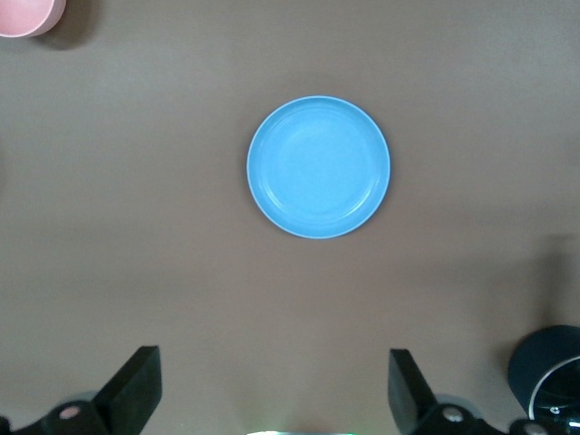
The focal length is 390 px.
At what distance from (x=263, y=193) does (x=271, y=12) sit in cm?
24.6

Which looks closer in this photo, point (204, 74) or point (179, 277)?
point (204, 74)

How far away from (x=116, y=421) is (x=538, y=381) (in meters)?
0.61

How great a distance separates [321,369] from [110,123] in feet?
1.66

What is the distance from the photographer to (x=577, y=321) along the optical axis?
0.59 meters

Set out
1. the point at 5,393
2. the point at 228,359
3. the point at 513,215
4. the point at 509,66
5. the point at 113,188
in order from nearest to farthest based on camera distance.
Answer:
the point at 509,66 → the point at 513,215 → the point at 113,188 → the point at 228,359 → the point at 5,393

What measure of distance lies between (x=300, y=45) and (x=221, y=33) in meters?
0.11

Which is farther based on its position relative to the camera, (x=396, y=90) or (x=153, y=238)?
(x=153, y=238)

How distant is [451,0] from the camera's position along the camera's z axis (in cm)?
49.6

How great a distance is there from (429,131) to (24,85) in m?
0.59

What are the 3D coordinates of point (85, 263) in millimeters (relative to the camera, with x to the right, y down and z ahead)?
(-328, 73, 632)

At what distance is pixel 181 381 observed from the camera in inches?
26.44

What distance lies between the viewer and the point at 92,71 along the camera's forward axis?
0.56m

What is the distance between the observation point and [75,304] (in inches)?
25.64

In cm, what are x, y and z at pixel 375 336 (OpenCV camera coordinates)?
(13.8, 19.2, 62.1)

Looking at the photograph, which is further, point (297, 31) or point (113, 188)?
point (113, 188)

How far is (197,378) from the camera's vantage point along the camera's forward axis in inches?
26.27

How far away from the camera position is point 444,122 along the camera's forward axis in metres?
0.53

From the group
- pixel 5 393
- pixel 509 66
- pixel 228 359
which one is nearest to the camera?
pixel 509 66

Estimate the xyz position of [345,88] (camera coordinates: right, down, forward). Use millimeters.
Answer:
(77, -179, 535)

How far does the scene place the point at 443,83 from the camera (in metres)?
0.52

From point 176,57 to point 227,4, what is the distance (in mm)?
100

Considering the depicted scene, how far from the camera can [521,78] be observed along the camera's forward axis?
511 mm
